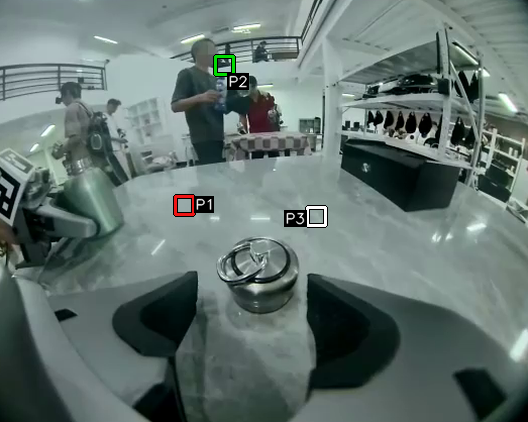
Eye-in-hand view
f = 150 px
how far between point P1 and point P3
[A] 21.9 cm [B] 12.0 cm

A

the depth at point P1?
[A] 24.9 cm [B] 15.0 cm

A

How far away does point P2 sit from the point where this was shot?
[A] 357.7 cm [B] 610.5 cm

A

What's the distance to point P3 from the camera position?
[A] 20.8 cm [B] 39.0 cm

A

